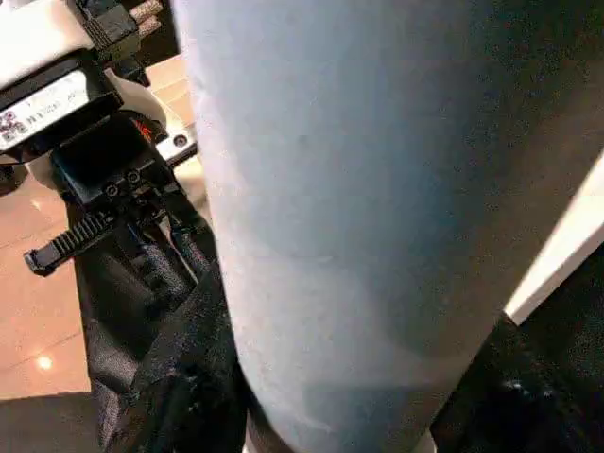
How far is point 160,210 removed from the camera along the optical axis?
183 mm

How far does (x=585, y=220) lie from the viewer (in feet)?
0.548

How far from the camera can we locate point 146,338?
175 millimetres

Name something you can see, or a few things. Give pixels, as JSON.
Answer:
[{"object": "white label", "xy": [43, 105]}]

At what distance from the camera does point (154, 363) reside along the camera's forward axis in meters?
0.074
